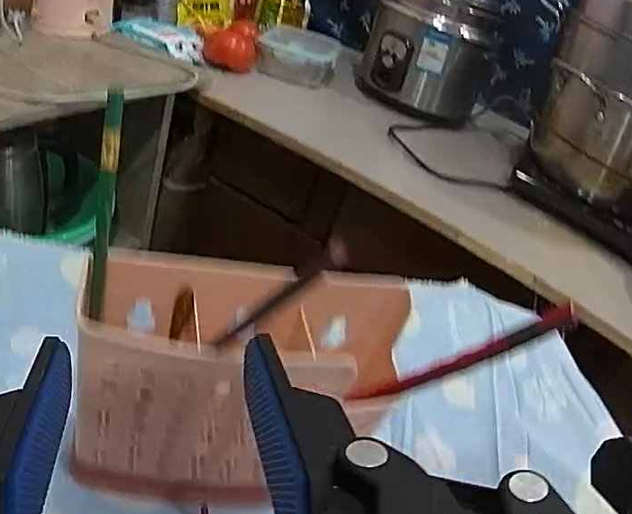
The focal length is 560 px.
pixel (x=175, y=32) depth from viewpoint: 94 centimetres
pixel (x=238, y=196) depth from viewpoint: 103 centimetres
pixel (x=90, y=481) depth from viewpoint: 31 centimetres
